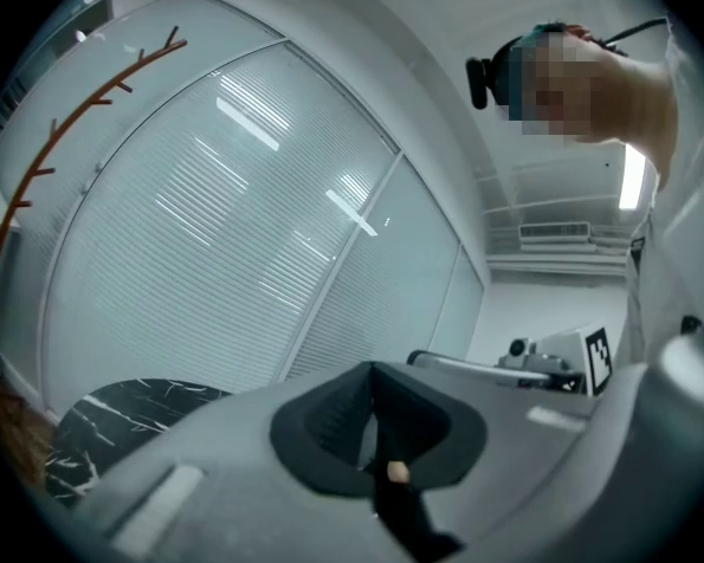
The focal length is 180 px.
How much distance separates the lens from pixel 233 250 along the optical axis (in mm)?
725

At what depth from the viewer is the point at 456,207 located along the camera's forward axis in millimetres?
1721

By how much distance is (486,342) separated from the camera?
6.961 feet

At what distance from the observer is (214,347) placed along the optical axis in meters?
0.678

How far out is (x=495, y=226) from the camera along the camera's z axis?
246.5 centimetres

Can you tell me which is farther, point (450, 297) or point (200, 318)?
point (450, 297)

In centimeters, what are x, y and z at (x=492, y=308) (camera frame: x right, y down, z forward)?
(215.1, 42.5, 228.5)

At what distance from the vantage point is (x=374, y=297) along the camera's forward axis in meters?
1.193

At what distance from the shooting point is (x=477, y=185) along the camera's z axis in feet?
6.864

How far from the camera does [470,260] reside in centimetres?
200.7

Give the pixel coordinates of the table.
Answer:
(110,419)

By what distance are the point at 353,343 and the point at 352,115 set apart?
1592 mm

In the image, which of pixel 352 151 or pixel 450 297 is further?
pixel 450 297

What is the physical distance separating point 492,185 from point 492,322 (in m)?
2.031

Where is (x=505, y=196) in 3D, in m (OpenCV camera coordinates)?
(2.218, -1.222, 1.923)

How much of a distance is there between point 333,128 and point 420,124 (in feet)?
3.551

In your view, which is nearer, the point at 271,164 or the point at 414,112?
the point at 271,164

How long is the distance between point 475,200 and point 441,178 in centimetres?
92.2
